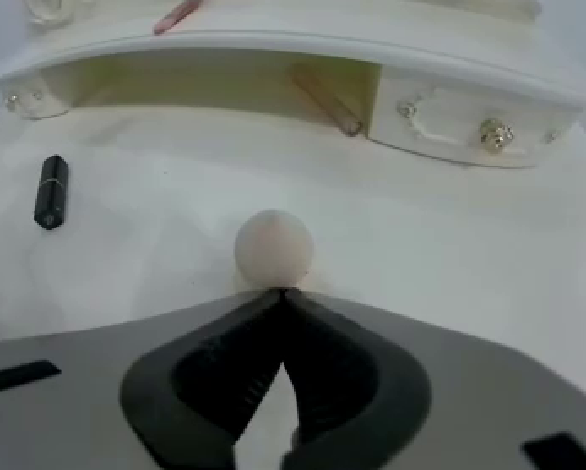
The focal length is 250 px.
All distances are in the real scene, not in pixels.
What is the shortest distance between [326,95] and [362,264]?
16.6 cm

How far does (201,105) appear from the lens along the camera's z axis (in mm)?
238

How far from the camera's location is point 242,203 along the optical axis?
182 mm

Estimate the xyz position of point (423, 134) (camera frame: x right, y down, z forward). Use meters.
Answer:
(0.101, -0.072, 0.173)

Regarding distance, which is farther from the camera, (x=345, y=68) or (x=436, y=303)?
(x=345, y=68)

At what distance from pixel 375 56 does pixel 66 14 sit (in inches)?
17.78

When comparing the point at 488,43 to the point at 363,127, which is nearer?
the point at 488,43

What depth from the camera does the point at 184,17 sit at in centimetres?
15.4

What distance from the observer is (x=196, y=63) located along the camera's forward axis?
0.846ft

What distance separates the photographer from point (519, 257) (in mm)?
152

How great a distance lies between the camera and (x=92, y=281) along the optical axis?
0.512ft

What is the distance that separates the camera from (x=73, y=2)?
0.192 m

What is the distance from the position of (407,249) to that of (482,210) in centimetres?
7.2

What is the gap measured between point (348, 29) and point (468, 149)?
12.9 cm

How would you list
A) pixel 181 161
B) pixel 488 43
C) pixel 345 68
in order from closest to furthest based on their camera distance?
pixel 488 43, pixel 181 161, pixel 345 68

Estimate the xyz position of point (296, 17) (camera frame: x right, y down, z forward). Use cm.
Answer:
(0.3, -15.2, 13.9)

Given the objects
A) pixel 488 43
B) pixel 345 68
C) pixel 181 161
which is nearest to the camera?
pixel 488 43

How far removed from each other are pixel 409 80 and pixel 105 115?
1.074ft

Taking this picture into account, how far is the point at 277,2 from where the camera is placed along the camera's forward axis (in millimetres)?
165

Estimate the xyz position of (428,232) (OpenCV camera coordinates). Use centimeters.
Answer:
(9.1, 0.1, 16.6)

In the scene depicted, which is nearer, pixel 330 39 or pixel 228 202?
pixel 330 39

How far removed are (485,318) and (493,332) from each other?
0.40 inches

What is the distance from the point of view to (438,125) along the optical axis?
16.1 cm
